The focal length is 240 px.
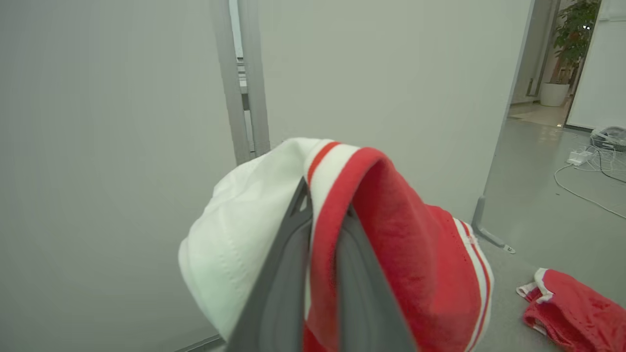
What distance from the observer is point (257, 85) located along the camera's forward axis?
526mm

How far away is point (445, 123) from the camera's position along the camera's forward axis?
788 mm

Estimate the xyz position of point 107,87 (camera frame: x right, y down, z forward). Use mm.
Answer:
(-373, -147, 420)

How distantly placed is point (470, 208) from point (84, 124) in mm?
1270

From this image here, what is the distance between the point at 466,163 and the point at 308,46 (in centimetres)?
74.0

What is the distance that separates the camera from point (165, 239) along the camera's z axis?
53.6 cm

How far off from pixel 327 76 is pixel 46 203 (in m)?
0.630

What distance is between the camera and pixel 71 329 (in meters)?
0.510

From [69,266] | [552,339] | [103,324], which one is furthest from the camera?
[103,324]

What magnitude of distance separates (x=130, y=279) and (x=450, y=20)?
3.501ft

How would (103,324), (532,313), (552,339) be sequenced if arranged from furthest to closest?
(103,324) → (532,313) → (552,339)

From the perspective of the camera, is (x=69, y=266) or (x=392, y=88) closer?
(x=69, y=266)

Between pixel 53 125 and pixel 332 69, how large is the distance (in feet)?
1.841

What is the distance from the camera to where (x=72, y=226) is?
453mm

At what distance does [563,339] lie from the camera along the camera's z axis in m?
0.378

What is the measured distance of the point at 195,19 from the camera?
1.460 ft

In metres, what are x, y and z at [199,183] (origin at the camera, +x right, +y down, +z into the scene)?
(-0.250, 0.033, 0.529)

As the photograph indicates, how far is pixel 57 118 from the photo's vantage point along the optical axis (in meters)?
0.399

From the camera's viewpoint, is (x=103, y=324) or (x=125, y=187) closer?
(x=125, y=187)

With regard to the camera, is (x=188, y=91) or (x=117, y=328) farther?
(x=117, y=328)

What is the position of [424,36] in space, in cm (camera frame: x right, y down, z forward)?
(30.9, -36.4, 65.2)

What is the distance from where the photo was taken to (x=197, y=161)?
1.684 feet

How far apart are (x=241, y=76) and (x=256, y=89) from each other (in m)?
0.039
